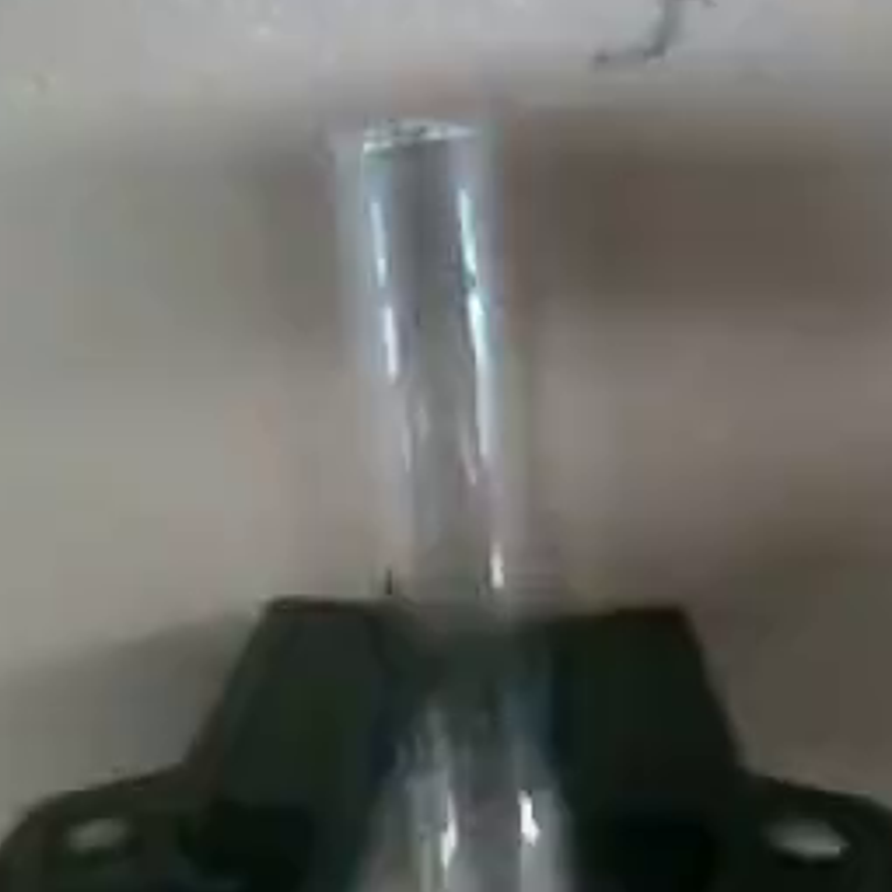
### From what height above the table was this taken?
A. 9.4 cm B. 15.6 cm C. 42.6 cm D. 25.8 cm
B

